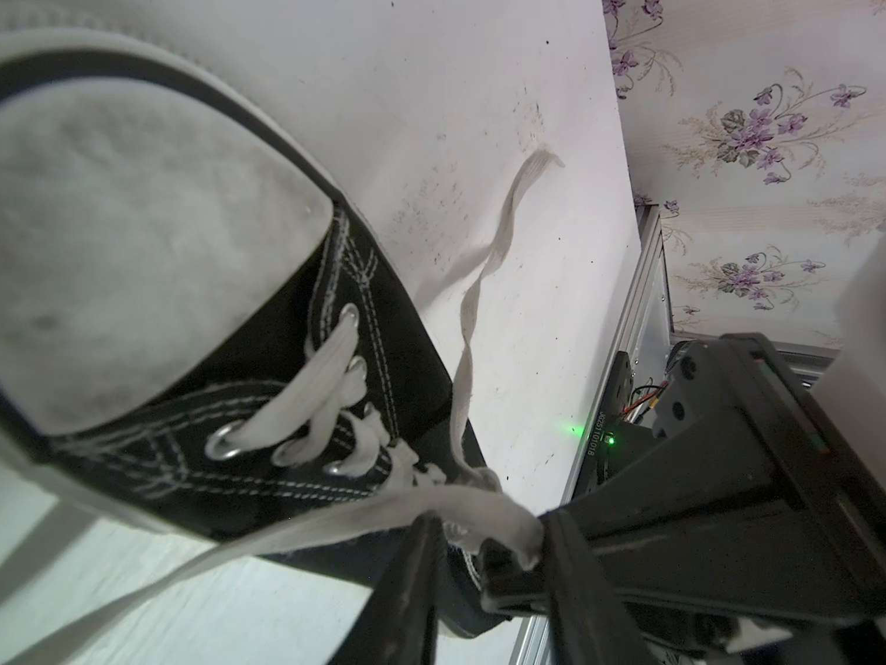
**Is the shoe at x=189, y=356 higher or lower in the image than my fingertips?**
higher

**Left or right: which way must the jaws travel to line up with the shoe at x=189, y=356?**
left

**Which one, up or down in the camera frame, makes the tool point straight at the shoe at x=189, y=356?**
up

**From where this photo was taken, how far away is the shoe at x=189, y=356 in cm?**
about 7.4 cm

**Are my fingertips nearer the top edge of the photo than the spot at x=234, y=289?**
no

